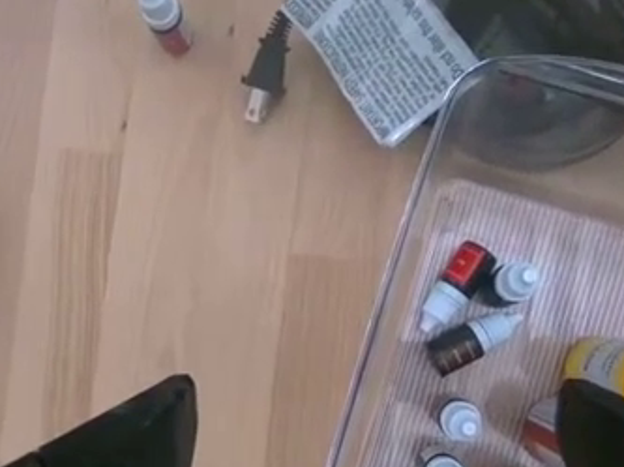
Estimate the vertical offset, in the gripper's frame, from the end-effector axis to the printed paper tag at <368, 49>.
7.3 cm up
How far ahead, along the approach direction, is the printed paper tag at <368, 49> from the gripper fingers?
21.3 cm
